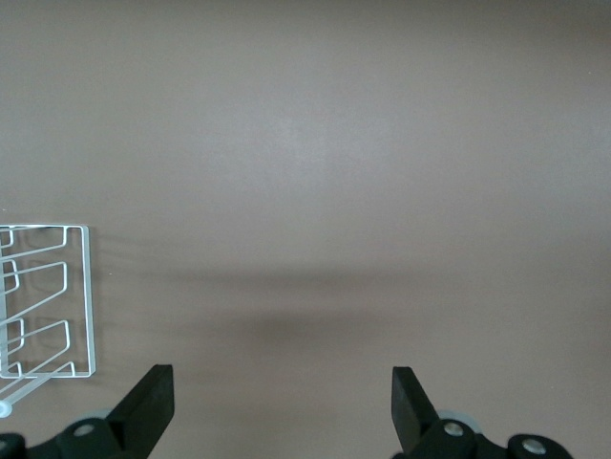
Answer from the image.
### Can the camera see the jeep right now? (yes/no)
No

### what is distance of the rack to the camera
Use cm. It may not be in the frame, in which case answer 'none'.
55.1

